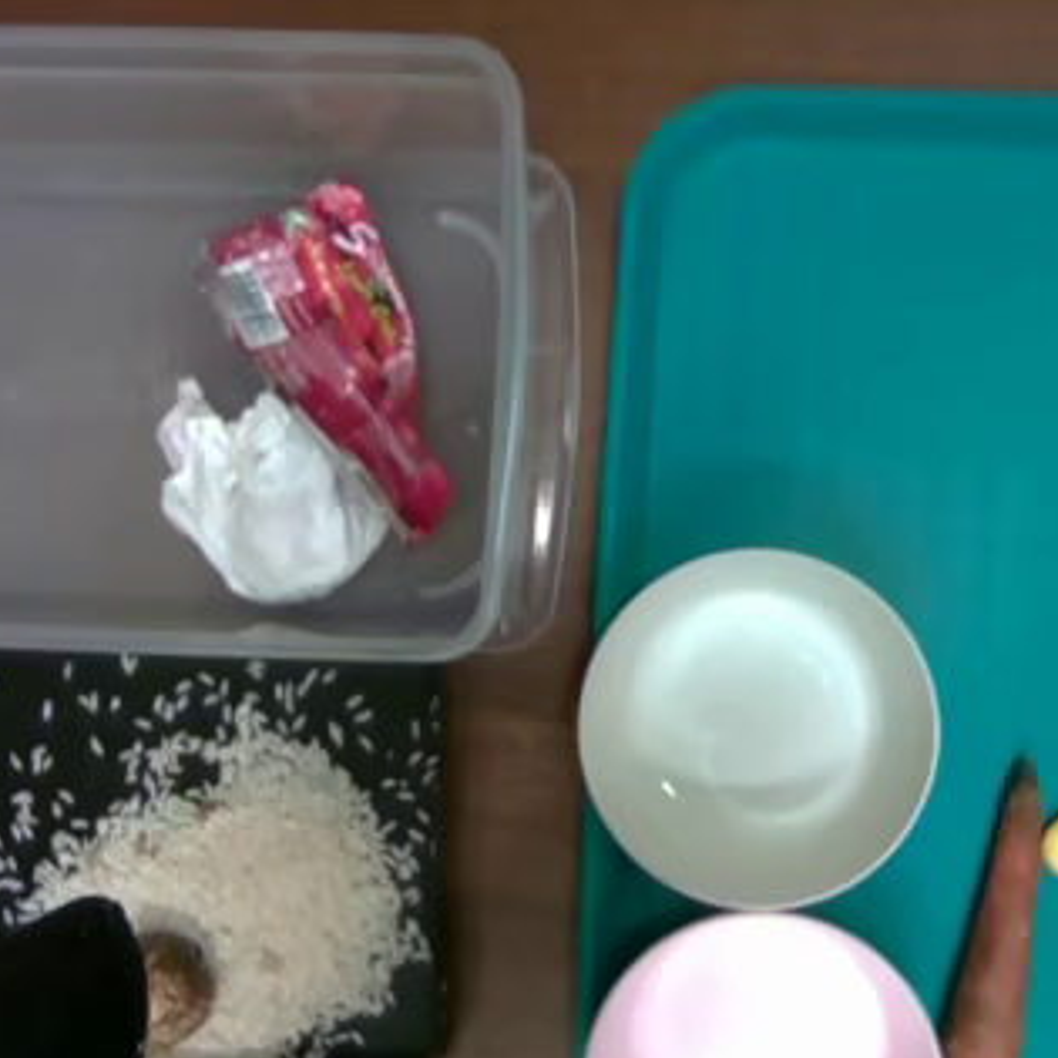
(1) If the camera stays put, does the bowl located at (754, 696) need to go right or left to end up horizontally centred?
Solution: Left
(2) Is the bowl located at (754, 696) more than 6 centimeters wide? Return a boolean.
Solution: True
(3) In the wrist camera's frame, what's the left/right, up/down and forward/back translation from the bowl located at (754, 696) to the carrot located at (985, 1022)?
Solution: 8.0 centimeters to the right, then 11.2 centimeters down, then 2.6 centimeters back
